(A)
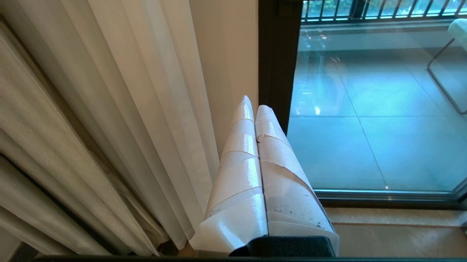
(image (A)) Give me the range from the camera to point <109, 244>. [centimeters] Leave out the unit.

74.1

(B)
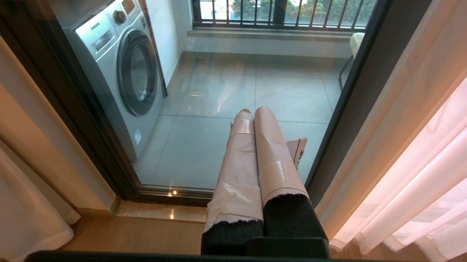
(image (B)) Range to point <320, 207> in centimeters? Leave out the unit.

130.6

